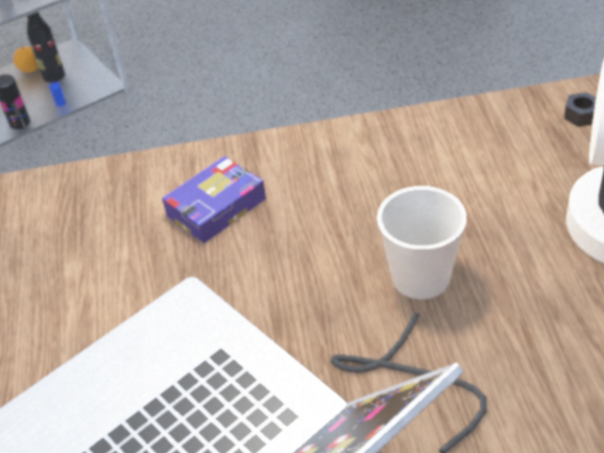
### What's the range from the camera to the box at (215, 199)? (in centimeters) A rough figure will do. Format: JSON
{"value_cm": 97}

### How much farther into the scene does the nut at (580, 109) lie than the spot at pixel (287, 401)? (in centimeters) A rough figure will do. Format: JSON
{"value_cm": 24}

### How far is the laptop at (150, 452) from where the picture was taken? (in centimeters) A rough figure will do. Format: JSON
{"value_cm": 78}

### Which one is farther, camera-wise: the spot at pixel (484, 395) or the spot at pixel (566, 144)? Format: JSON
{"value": "spot at pixel (566, 144)"}

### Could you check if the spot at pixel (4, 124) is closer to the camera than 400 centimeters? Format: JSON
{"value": true}

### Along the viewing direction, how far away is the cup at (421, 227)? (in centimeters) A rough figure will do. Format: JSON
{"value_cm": 90}

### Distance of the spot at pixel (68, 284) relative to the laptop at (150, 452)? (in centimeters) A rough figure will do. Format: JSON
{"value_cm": 24}

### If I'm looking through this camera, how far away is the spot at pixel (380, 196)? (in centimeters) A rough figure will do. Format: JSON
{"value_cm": 99}

